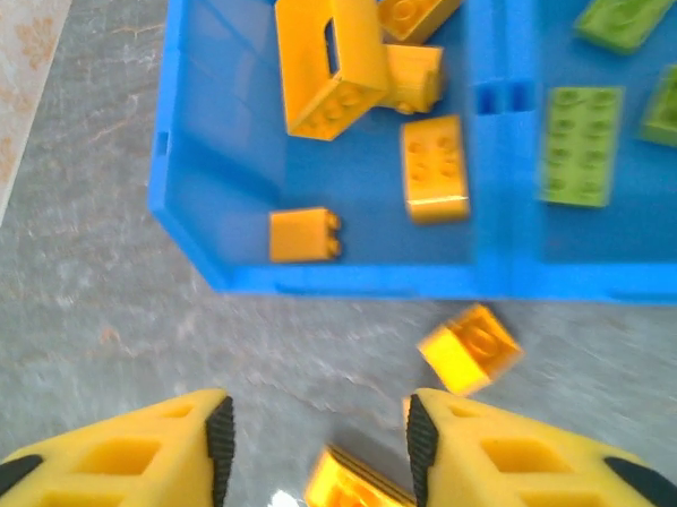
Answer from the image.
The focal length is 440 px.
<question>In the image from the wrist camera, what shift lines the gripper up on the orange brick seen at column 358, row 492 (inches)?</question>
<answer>right 1 / down 6</answer>
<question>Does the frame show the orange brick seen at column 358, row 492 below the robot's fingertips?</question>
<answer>yes</answer>
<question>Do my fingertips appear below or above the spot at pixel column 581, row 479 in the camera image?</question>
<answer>above</answer>
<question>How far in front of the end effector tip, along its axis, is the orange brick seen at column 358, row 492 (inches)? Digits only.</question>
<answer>3</answer>
